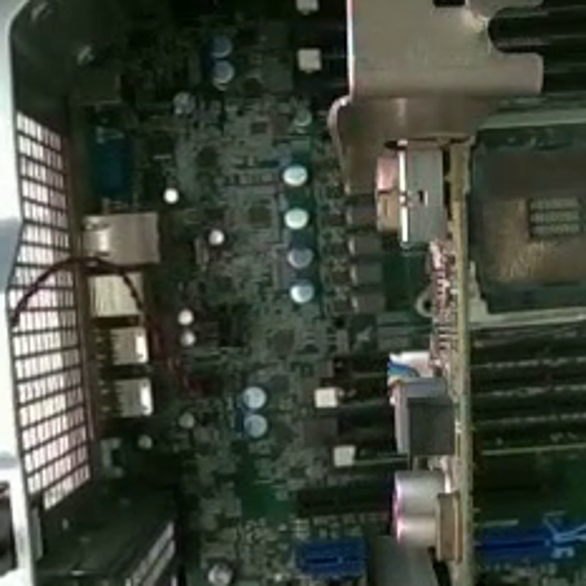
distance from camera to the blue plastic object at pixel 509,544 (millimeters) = 356
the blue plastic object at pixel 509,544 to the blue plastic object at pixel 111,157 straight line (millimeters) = 196
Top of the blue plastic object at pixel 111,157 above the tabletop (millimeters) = 27
